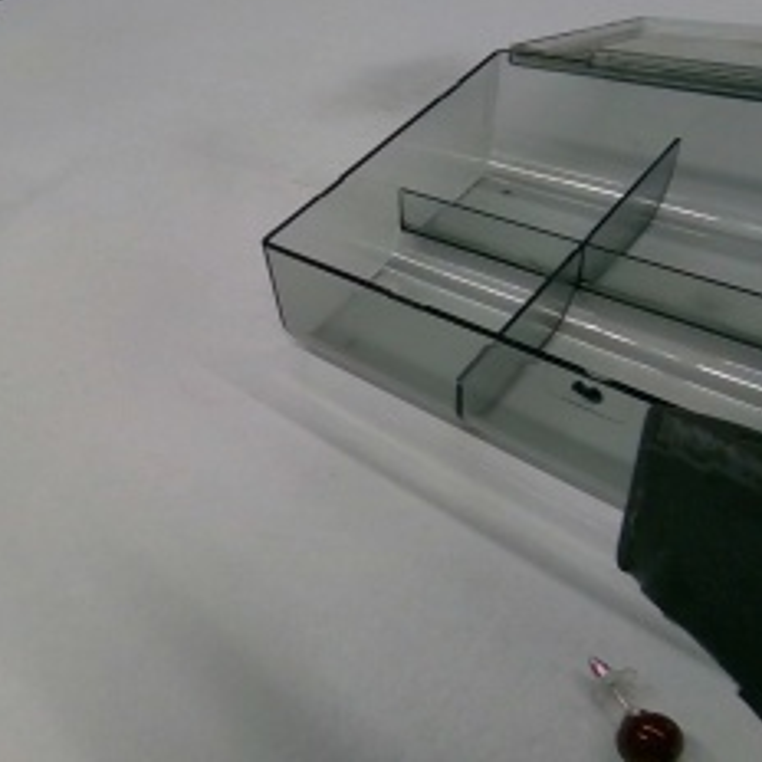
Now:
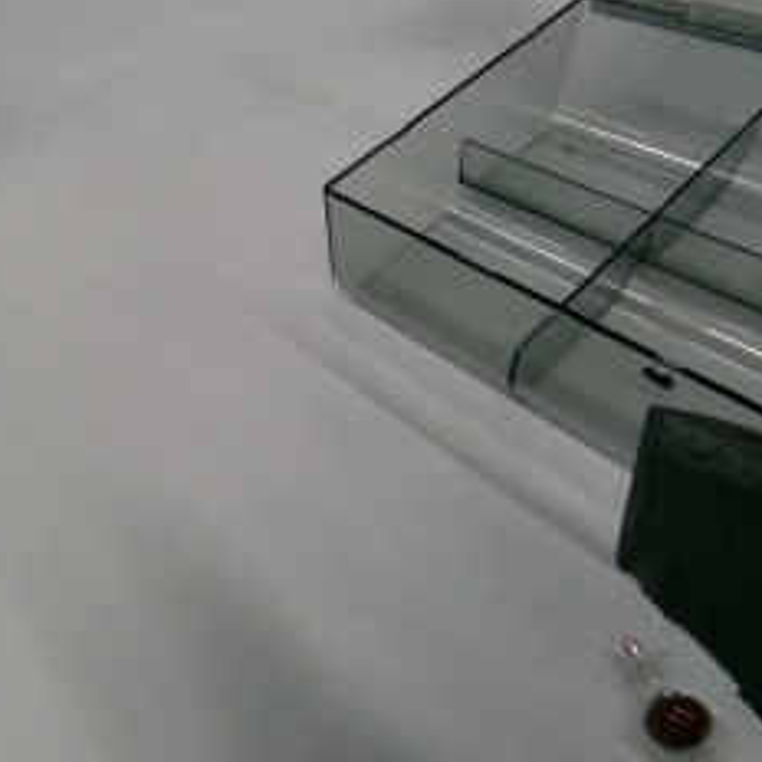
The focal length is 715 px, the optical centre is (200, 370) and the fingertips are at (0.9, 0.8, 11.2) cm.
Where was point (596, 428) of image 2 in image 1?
[546, 451]
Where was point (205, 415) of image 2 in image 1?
[168, 470]
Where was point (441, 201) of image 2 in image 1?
[386, 249]
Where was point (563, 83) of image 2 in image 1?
[492, 132]
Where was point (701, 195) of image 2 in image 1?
[629, 223]
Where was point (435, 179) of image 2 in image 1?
[377, 227]
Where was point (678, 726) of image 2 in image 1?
[650, 746]
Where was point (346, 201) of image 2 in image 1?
[287, 254]
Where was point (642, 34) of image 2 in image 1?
[560, 82]
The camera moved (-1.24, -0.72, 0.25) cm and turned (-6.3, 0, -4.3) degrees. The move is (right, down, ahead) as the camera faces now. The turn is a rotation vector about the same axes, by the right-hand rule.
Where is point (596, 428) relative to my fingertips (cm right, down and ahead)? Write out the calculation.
Same point in image 1: (546, 451)
Lens distortion: small
Without the rotation = (546, 451) rotated by (6.3, 0, 4.3) degrees = (539, 398)
Disparity in x = 539 − 596 = -57 px
Pixels from centre = 539 − 200 = 339 px
Depth = (focal length × move right − pixels from centre × move ahead) ÷ disparity = (715 × (-1.24) − 339 × 0.25) ÷ (-57) = (-886.6 − 84.75) ÷ (-57) = -971.35 ÷ (-57) = 17.0 cm
Right of the camera = (x − centre x) × depth ÷ focal length = (596 − 200) × 17.0 ÷ 715 = 9.4 cm
Down from the camera = (y − centre y) × depth ÷ focal length = (428 − 370) × 17.0 ÷ 715 = 1.4 cm
From the fingertips = (right, down, depth) − fingertips = (9.4, 1.4, 17.0) − (0.9, 0.8, 11.2) = (8.5, 0.6, 5.8) cm
If I closed now, would that point be between the fingertips? no
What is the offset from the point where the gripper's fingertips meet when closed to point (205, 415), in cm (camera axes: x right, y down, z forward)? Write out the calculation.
Same point in image 1: (168, 470)
Lens distortion: small
Without the rotation = (168, 470) rotated by (6.3, 0, 4.3) degrees = (164, 388)
Disparity in x = 164 − 205 = -41 px
Pixels from centre = 164 − 200 = -36 px
Depth = (focal length × move right − pixels from centre × move ahead) ÷ disparity = (715 × (-1.24) − (-36) × 0.25) ÷ (-41) = (-886.6 − (-9)) ÷ (-41) = -877.6 ÷ (-41) = 21.4 cm
Right of the camera = (x − centre x) × depth ÷ focal length = (205 − 200) × 21.4 ÷ 715 = 0.1 cm
Down from the camera = (y − centre y) × depth ÷ focal length = (415 − 370) × 21.4 ÷ 715 = 1.3 cm
From the fingertips = (right, down, depth) − fingertips = (0.1, 1.3, 21.4) − (0.9, 0.8, 11.2) = (-0.8, 0.5, 10.2) cm
If I closed now, would that point be between the fingertips? no
